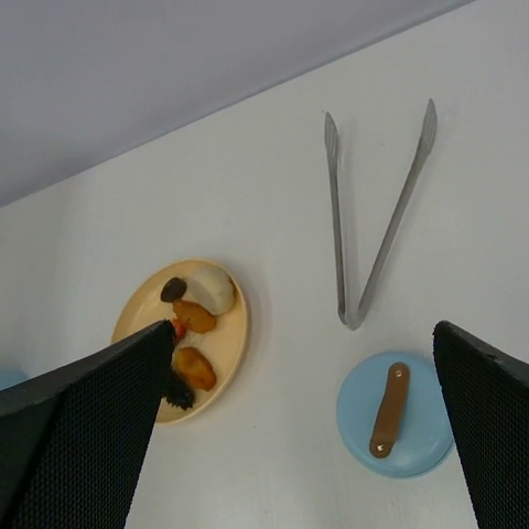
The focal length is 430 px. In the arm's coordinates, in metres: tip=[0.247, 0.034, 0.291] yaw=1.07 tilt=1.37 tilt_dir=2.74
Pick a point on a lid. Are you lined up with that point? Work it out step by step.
Lid: pixel (422, 443)
Going straight down, the gripper lands at: (427, 422)
Error right in the picture ~ -0.006 m
Error up in the picture ~ -0.017 m
Picture right, in the arm's axes = (cos(yaw), sin(yaw)) = (cos(1.07), sin(1.07)) = (0.480, 0.877)
Picture up, in the arm's axes = (-sin(yaw), cos(yaw)) = (-0.877, 0.480)
Move = error right * picture right + error up * picture up = -0.006 * (0.480, 0.877) + (-0.017) * (-0.877, 0.480) = (0.012, -0.013) m
Target = tip + move = (0.247, 0.034) + (0.012, -0.013) = (0.259, 0.021) m
Distance to move = sqrt(0.012**2 + (-0.013)**2) = 0.018 m
Lined up (within 0.02 m)? 0.018 < 0.02, so yes
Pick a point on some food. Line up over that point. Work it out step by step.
Food: pixel (194, 316)
Going straight down, the gripper lands at: (427, 422)
Error right in the picture ~ -0.250 m
Error up in the picture ~ 0.127 m
Picture right, in the arm's axes = (cos(yaw), sin(yaw)) = (cos(1.07), sin(1.07)) = (0.480, 0.877)
Picture up, in the arm's axes = (-sin(yaw), cos(yaw)) = (-0.877, 0.480)
Move = error right * picture right + error up * picture up = -0.250 * (0.480, 0.877) + 0.127 * (-0.877, 0.480) = (-0.231, -0.158) m
Target = tip + move = (0.247, 0.034) + (-0.231, -0.158) = (0.016, -0.124) m
Distance to move = sqrt((-0.231)**2 + (-0.158)**2) = 0.280 m
Lined up before moving (within 0.02 m)? 0.280 >= 0.02, so no
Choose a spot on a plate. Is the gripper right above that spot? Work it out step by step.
Plate: pixel (224, 346)
Going straight down, the gripper lands at: (427, 422)
Error right in the picture ~ -0.220 m
Error up in the picture ~ 0.094 m
Picture right, in the arm's axes = (cos(yaw), sin(yaw)) = (cos(1.07), sin(1.07)) = (0.480, 0.877)
Picture up, in the arm's axes = (-sin(yaw), cos(yaw)) = (-0.877, 0.480)
Move = error right * picture right + error up * picture up = -0.220 * (0.480, 0.877) + 0.094 * (-0.877, 0.480) = (-0.188, -0.148) m
Target = tip + move = (0.247, 0.034) + (-0.188, -0.148) = (0.059, -0.114) m
Distance to move = sqrt((-0.188)**2 + (-0.148)**2) = 0.239 m
Lined up (within 0.02 m)? 0.239 >= 0.02, so no
